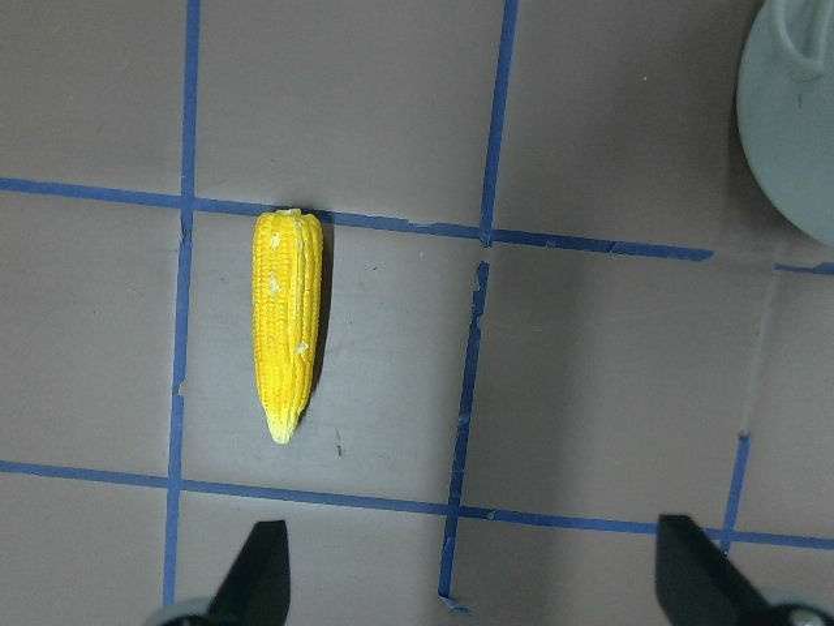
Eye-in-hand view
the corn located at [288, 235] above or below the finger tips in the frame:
above
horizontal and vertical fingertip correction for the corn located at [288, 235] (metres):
left 0.110, up 0.086
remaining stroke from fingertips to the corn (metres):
0.294
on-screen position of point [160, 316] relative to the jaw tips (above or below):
above
